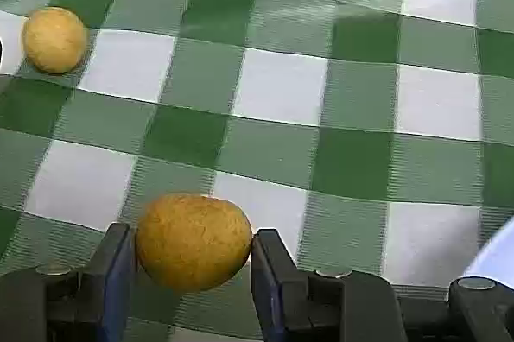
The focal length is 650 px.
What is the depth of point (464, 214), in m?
0.20
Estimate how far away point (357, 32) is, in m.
0.26
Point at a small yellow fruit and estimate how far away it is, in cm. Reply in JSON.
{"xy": [193, 238], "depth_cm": 13.3}
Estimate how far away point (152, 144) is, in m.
0.23
